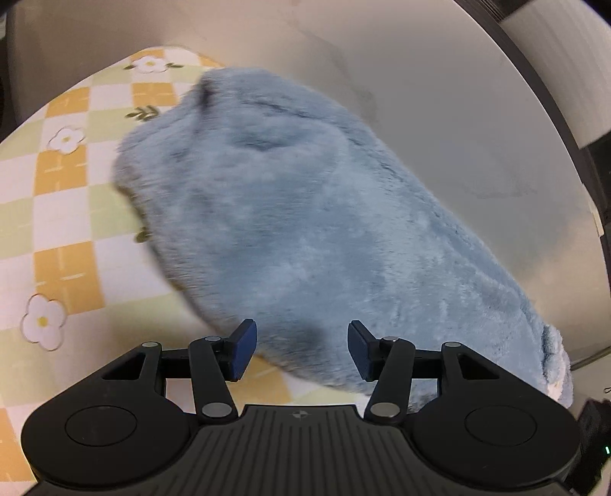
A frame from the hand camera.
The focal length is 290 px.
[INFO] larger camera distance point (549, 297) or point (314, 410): Point (549, 297)
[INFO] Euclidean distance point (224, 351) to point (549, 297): 67.8 cm
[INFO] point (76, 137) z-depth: 18.7 cm
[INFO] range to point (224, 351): 10.0 cm
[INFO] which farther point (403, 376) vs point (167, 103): Point (167, 103)
